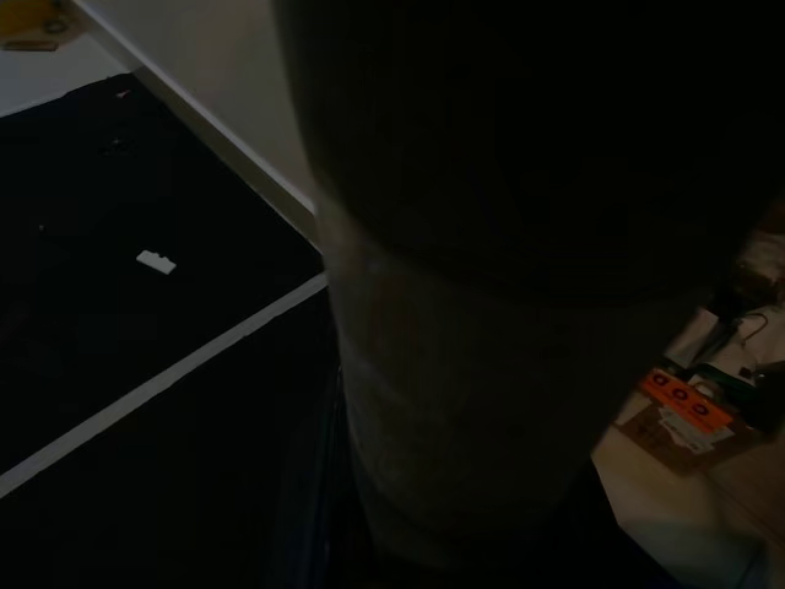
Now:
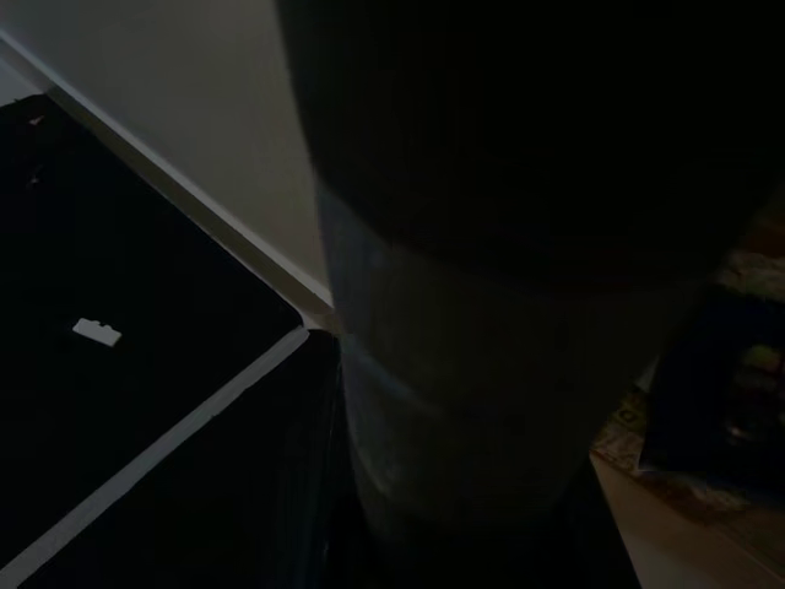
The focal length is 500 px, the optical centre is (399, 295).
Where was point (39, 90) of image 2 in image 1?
[127, 69]
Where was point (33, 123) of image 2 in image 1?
[120, 96]
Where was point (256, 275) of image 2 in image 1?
[293, 227]
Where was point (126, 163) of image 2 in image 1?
[192, 131]
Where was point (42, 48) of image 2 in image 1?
[134, 31]
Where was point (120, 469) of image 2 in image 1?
[164, 368]
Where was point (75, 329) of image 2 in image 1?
[138, 258]
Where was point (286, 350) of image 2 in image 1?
[312, 289]
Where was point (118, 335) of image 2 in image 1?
[173, 265]
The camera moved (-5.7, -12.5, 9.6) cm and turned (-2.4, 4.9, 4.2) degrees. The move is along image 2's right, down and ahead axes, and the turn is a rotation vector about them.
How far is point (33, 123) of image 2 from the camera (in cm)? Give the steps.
Same point in image 1: (120, 96)
Lens distortion: small
Corrected for the turn = (120, 96) rotated by (2.4, -4.9, -4.2) degrees = (39, 84)
Shift in y = 84 - 123 = -39 px
Pixels from centre = 84 - 295 = -211 px
Depth = (focal length * move down - pixels from centre * move ahead) / shift = (500 * (-12.5) - (-211) * 9.6) / (-39) = (-6250 - (-2025.6)) / (-39) = -4224.4 / (-39) = 108.3 cm
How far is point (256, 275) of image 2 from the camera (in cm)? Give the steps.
Same point in image 1: (293, 227)
Lens distortion: small
Corrected for the turn = (293, 227) rotated by (2.4, -4.9, -4.2) degrees = (241, 214)
Shift in y = 214 - 275 = -61 px
Pixels from centre = 214 - 295 = -81 px
Depth = (focal length * move down - pixels from centre * move ahead) / shift = (500 * (-12.5) - (-81) * 9.6) / (-61) = (-6250 - (-777.6)) / (-61) = -5472.4 / (-61) = 89.7 cm
